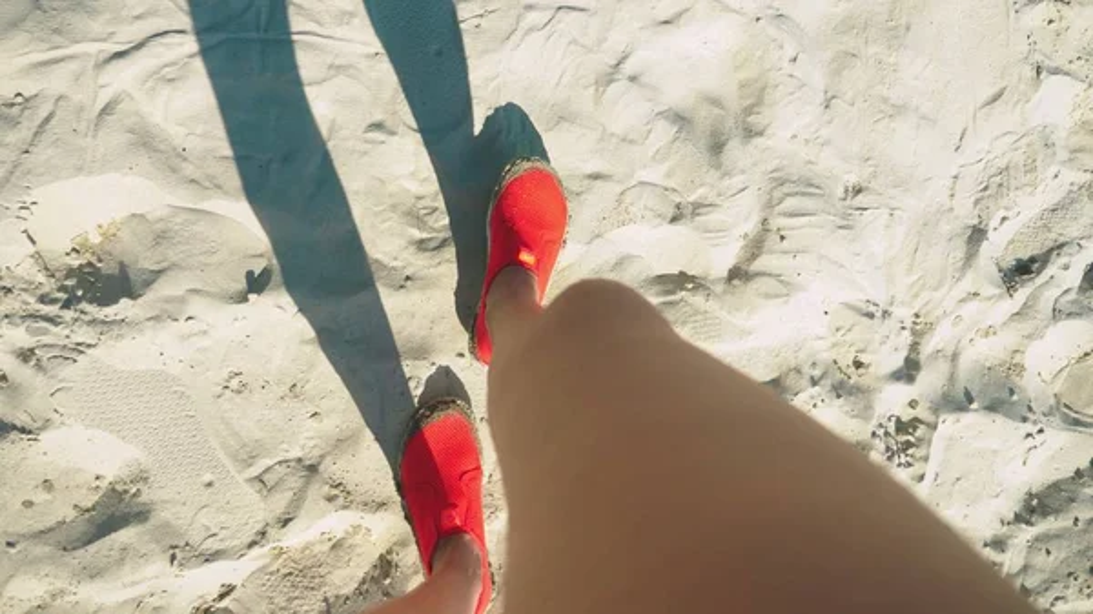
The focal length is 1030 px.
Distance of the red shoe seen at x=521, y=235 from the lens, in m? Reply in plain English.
1.20 metres from the camera.
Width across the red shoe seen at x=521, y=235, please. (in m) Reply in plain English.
About 0.09 metres across.
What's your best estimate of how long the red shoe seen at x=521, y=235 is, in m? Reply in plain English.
Around 0.25 metres long.
